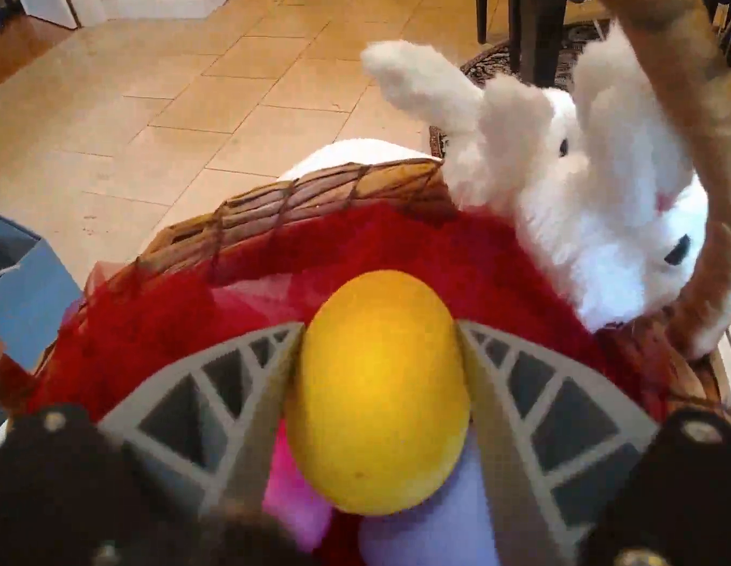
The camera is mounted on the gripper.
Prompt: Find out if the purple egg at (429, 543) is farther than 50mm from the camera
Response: Yes

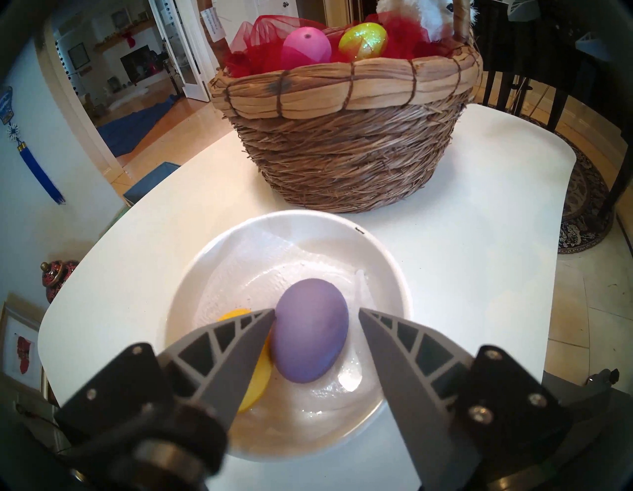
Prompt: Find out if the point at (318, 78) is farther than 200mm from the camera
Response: No

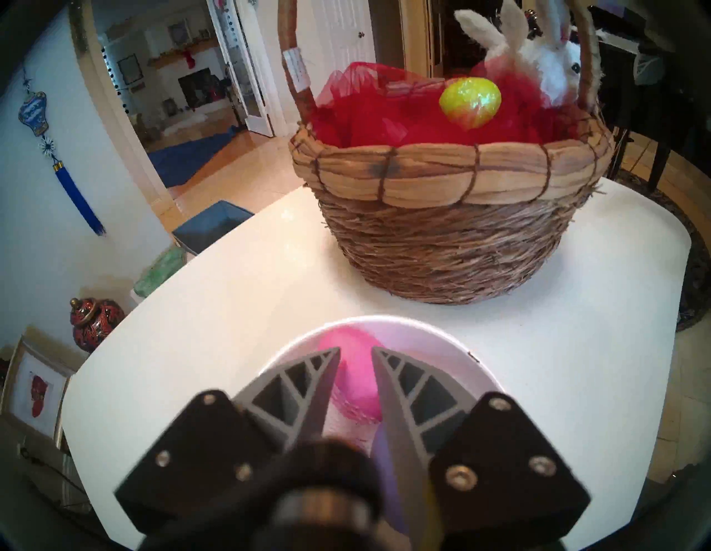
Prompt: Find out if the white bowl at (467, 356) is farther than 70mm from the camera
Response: Yes

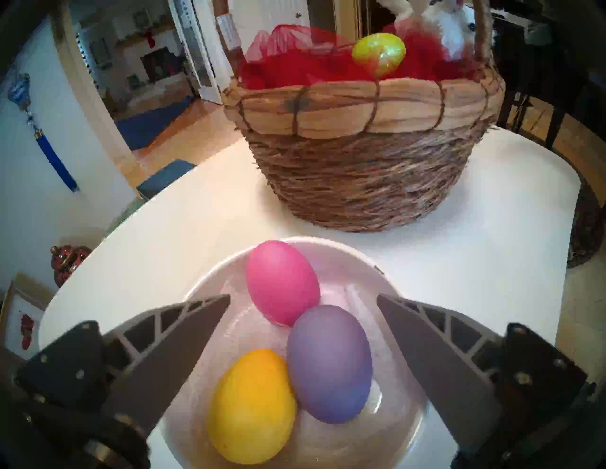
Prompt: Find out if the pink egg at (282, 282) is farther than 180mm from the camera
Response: No

